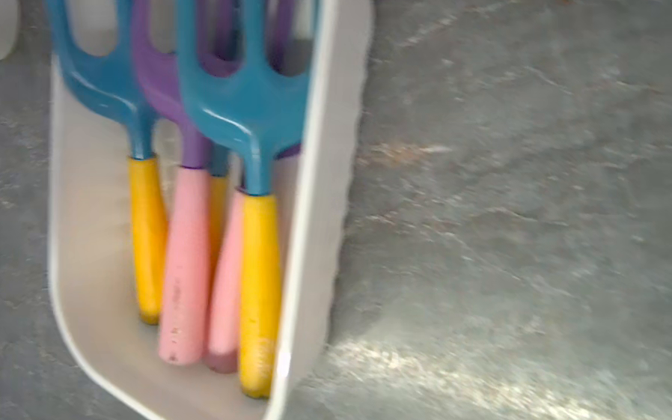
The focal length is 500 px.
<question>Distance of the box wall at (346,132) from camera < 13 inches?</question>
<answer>Yes</answer>
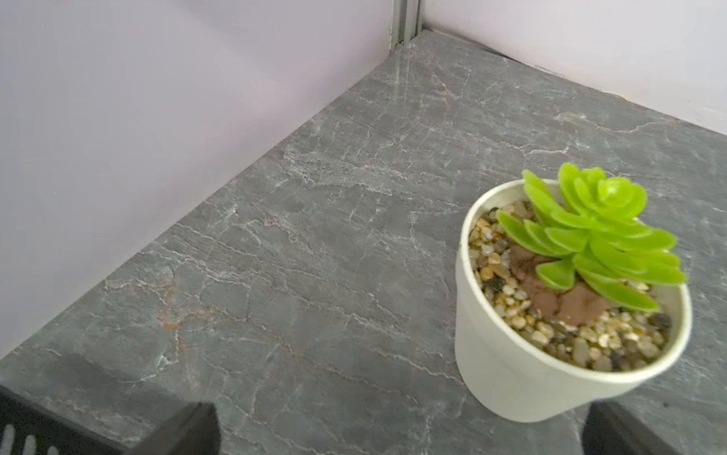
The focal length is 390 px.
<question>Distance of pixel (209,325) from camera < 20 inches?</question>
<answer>Yes</answer>
